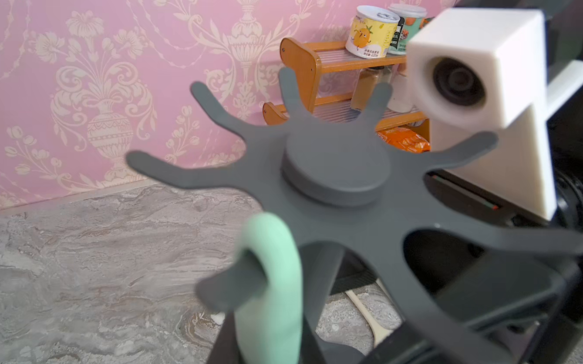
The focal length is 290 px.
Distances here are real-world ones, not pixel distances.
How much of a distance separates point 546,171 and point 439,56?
0.188 ft

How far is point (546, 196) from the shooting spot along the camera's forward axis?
0.121 meters

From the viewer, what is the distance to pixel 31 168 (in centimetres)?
51.0

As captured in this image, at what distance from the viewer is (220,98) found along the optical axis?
61.6cm

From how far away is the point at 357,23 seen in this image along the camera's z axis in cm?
49.3

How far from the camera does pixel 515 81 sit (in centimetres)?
8.9

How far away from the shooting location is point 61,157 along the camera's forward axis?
20.66 inches

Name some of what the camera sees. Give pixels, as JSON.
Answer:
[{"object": "kitchen utensil rack", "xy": [335, 173]}, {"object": "spatula", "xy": [270, 308]}]

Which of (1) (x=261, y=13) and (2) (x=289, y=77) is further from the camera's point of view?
(1) (x=261, y=13)

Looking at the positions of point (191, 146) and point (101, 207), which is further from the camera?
point (191, 146)

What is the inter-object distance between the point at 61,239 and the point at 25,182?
14.6 centimetres

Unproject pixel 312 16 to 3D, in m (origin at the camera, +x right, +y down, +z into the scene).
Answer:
(0.044, -0.330, 0.606)

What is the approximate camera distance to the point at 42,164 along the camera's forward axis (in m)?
0.515

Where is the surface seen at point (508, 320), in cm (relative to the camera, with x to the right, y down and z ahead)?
(7.1, 4.3, 10.8)

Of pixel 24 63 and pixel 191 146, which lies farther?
pixel 191 146

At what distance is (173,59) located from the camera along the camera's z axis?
1.705ft

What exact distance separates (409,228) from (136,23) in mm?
541

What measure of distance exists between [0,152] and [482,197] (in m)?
0.685
